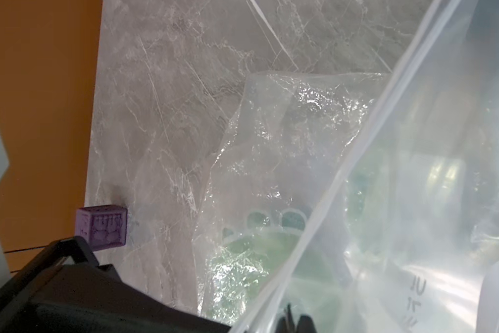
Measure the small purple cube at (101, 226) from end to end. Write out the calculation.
Physical span ≈ 6.3 cm
Endpoints: (101, 205), (101, 249)
Apparent span = 249 - 205 = 44 px
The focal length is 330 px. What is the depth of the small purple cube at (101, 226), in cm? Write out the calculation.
Depth = focal length · physical span / apparent span = 330 · 6.3 / 44 = 47.2 cm
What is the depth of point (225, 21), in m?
0.411
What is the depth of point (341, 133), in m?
0.299
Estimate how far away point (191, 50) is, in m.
0.452
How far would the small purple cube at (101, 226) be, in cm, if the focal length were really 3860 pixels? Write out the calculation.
Depth = focal length · physical span / apparent span = 3860 · 6.3 / 44 = 552.7 cm
